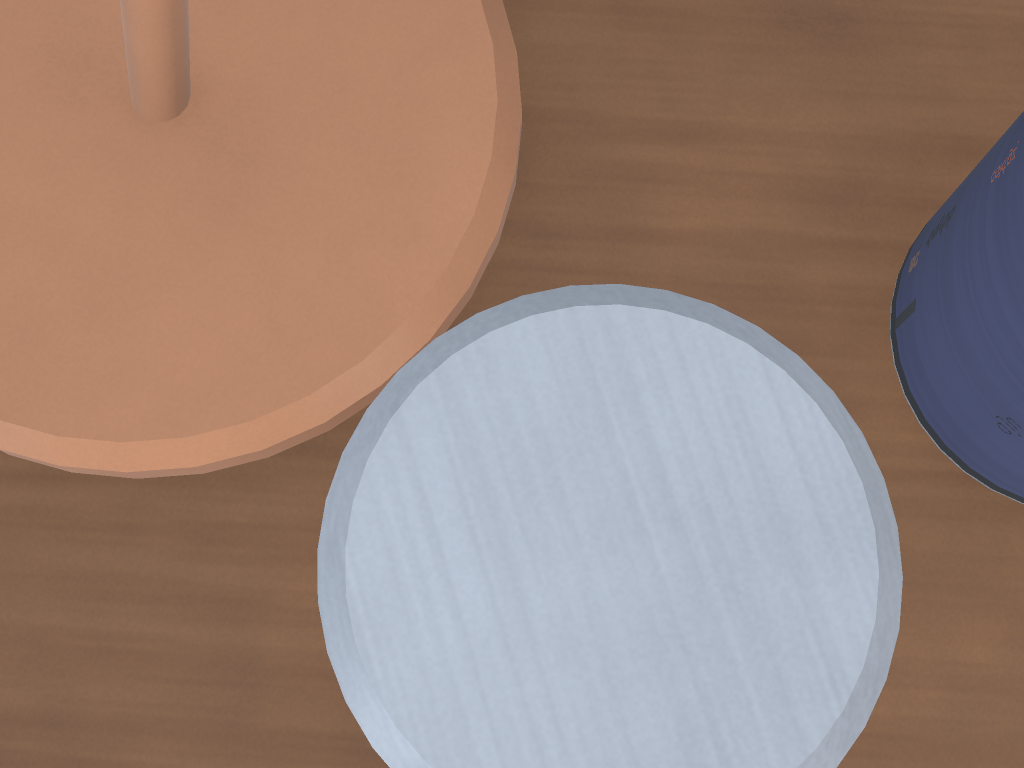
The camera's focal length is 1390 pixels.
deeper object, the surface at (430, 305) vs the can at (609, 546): The surface at (430, 305).
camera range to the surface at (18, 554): 28.2 cm.
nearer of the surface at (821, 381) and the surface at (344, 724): The surface at (821, 381).
